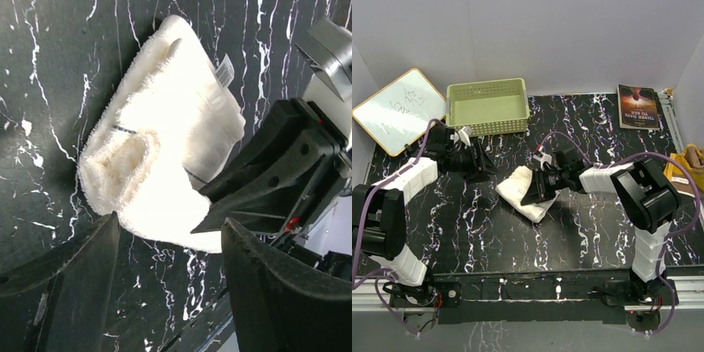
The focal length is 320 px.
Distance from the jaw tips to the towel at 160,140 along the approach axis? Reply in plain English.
In the gripper's forward direction, the gap from the tips to the towel at 160,140 measures 77 millimeters.
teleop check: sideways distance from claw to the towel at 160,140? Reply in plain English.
Lining my fingers up with the towel at 160,140 takes a sideways move of 6 millimeters left.
